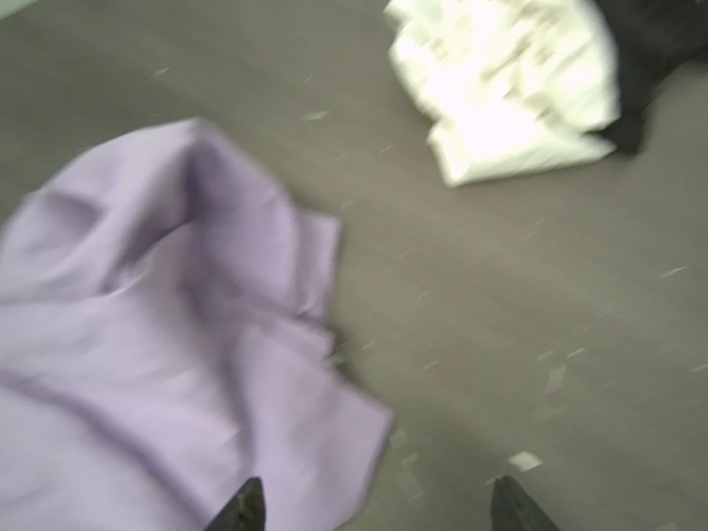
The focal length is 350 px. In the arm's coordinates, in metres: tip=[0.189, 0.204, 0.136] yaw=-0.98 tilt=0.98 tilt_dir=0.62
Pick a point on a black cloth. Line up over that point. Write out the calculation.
Black cloth: at (665, 40)
Going straight down, the gripper lands at: (393, 495)
Error right in the image ≈ 0.230 m
Error up in the image ≈ 0.304 m
Image right, in the arm's axes = (cos(yaw), sin(yaw)) = (cos(-0.98), sin(-0.98)) = (0.557, -0.830)
Image up, in the arm's axes = (-sin(yaw), cos(yaw)) = (0.830, 0.557)
Move = error right × image right + error up × image up = 0.230 × (0.557, -0.830) + 0.304 × (0.830, 0.557) = (0.380, -0.022) m
Goal = tip + move = (0.189, 0.204) + (0.380, -0.022) = (0.569, 0.182) m
Length of the move = √(0.380² + (-0.022)²) = 0.381 m
Lined up already (within 0.02 m)? 0.381 ≥ 0.02, so no
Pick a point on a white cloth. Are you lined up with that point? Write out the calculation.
White cloth: at (500, 72)
Going straight down, the gripper lands at: (393, 495)
Error right in the image ≈ 0.093 m
Error up in the image ≈ 0.279 m
Image right, in the arm's axes = (cos(yaw), sin(yaw)) = (cos(-0.98), sin(-0.98)) = (0.557, -0.830)
Image up, in the arm's axes = (-sin(yaw), cos(yaw)) = (0.830, 0.557)
Move = error right × image right + error up × image up = 0.093 × (0.557, -0.830) + 0.279 × (0.830, 0.557) = (0.283, 0.078) m
Goal = tip + move = (0.189, 0.204) + (0.283, 0.078) = (0.472, 0.282) m
Length of the move = √(0.283² + 0.078²) = 0.294 m
Lined up (within 0.02 m)? 0.294 ≥ 0.02, so no
